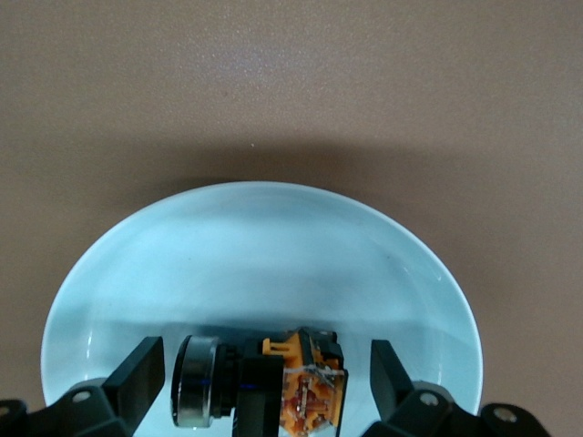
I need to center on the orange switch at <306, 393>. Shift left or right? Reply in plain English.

Relative to my fingers, the orange switch at <306, 393> is on my right.

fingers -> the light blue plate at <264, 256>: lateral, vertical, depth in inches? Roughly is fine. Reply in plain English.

Reaching the light blue plate at <264, 256> means the fingers travel 0in left, 2in up and 0in back.

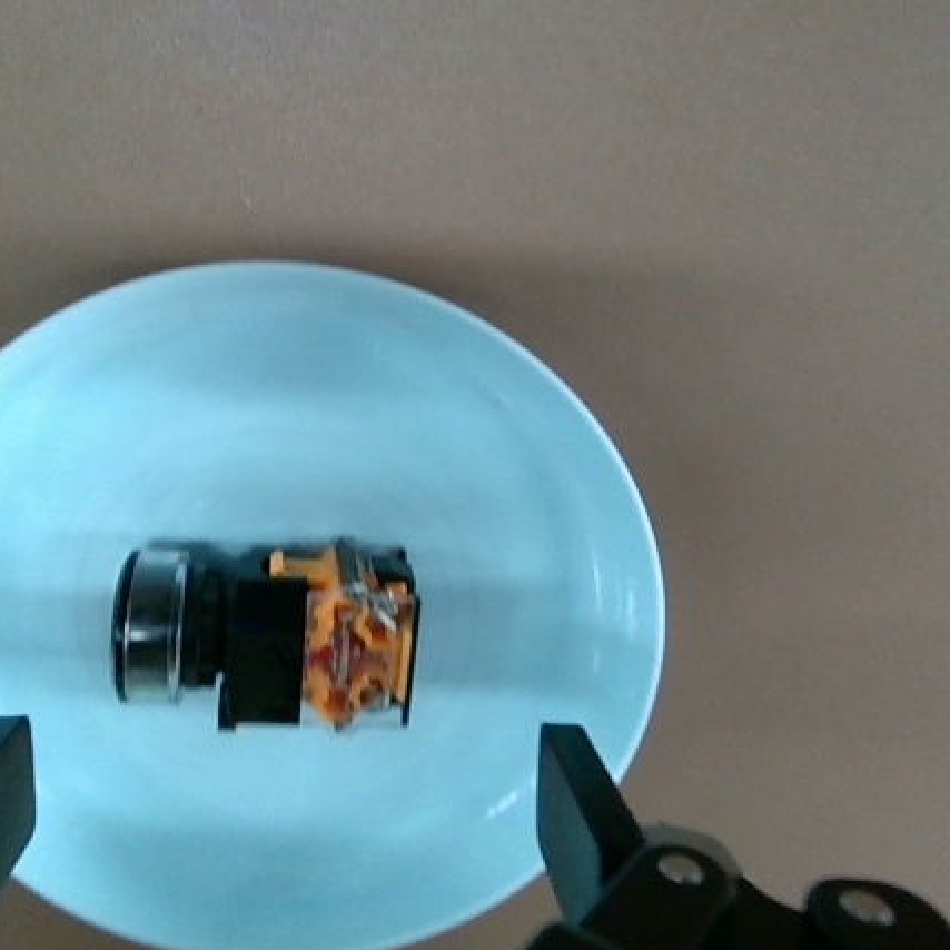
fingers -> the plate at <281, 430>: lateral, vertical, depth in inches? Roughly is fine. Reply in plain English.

Reaching the plate at <281, 430> means the fingers travel 0in left, 2in up and 2in forward.

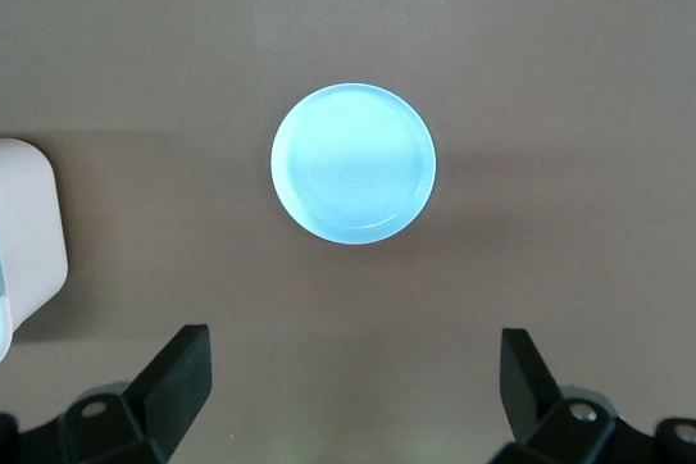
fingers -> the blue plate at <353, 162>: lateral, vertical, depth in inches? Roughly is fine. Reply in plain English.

Reaching the blue plate means the fingers travel 1in left, 0in up and 16in forward.

